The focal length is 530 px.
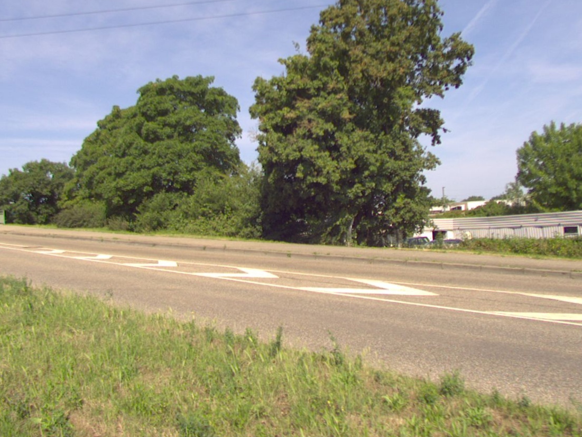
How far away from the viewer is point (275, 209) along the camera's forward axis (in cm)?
2301

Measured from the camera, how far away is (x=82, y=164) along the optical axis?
39.7m

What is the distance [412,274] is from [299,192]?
31.0ft

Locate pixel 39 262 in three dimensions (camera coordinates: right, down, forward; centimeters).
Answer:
(-666, 114, 1374)

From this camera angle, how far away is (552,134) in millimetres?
47886

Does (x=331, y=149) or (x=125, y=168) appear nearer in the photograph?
(x=331, y=149)

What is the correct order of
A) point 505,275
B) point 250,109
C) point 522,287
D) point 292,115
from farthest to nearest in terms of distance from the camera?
point 250,109, point 292,115, point 505,275, point 522,287

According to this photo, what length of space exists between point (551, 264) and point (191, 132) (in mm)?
26347

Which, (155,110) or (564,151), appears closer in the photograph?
(155,110)

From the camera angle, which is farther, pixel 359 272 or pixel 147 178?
pixel 147 178

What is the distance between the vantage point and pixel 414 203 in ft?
69.9

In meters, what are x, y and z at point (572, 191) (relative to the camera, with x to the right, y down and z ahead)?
(23.98, -2.26, 45.96)

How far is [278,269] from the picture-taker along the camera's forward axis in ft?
41.9

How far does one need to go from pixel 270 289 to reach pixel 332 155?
12.0 metres

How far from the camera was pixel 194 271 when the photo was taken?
39.8 ft

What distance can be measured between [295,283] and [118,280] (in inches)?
138

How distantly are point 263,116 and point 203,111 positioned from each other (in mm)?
11923

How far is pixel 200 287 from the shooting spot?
31.3 ft

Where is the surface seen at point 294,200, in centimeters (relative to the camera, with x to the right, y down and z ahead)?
(14, -71, 2206)

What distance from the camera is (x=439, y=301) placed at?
848 cm

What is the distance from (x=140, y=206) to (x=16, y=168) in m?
26.8

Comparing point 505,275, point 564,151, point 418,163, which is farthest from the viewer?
point 564,151

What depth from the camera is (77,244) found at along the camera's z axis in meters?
21.3
